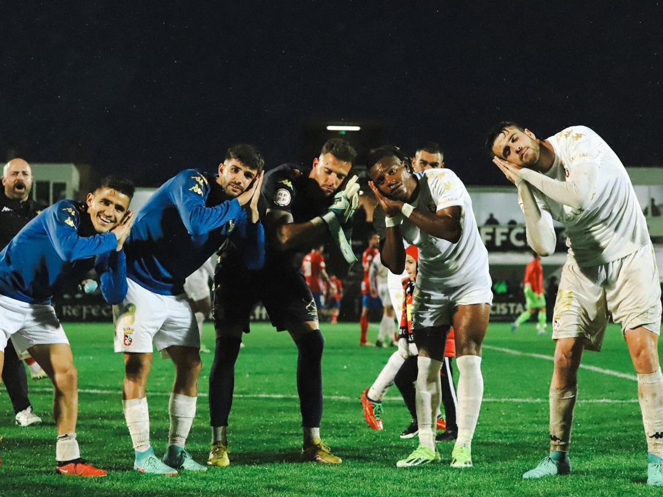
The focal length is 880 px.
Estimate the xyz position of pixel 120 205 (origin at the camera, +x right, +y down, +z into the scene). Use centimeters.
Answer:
(-136, -28, 562)

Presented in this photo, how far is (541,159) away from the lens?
555 centimetres

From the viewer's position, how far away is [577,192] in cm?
524

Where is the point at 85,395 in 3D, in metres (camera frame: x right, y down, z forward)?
(-2.85, 1.70, 10.13)

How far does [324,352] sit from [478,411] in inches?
432

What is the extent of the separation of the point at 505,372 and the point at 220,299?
307 inches

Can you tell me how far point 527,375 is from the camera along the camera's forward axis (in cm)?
1276

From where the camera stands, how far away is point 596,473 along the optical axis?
18.6ft

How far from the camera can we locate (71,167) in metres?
46.5

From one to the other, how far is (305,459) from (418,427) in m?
1.12

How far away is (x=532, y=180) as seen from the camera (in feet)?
17.5

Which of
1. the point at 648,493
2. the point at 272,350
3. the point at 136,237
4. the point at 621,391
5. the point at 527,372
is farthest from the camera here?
the point at 272,350

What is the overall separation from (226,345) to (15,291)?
150 cm

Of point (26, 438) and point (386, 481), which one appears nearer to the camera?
point (386, 481)

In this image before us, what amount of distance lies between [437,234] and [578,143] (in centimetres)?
103

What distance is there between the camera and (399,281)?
330 inches

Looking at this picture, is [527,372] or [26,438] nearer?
[26,438]

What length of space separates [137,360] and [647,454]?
10.9 feet

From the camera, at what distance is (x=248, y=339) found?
20923 millimetres

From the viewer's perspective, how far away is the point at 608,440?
23.3 feet

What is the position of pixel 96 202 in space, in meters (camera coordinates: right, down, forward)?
(-1.51, -0.30, 5.64)

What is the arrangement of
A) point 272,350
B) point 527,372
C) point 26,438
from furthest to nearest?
point 272,350, point 527,372, point 26,438
